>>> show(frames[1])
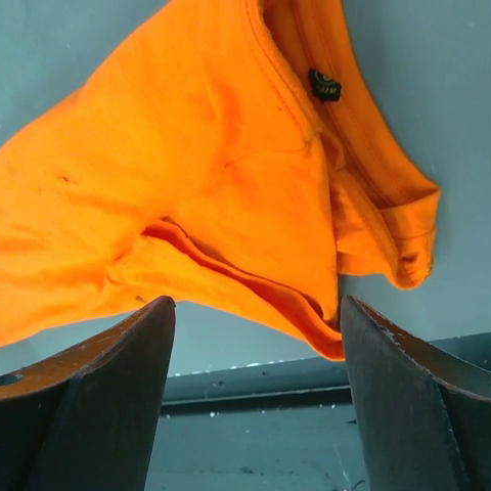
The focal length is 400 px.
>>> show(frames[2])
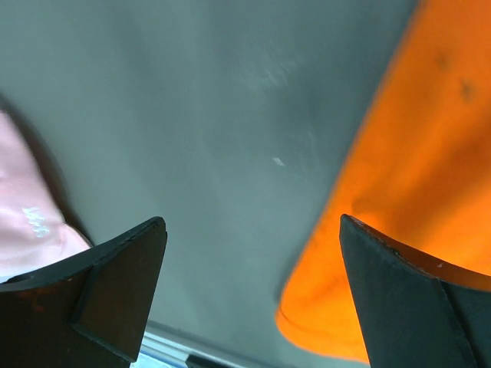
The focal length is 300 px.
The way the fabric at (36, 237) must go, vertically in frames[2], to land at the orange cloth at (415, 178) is up.
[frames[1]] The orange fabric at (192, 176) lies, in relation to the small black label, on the left side of it in the image.
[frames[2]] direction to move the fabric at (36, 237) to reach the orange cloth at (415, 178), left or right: right
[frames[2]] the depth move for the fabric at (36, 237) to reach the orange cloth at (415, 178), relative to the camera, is closer
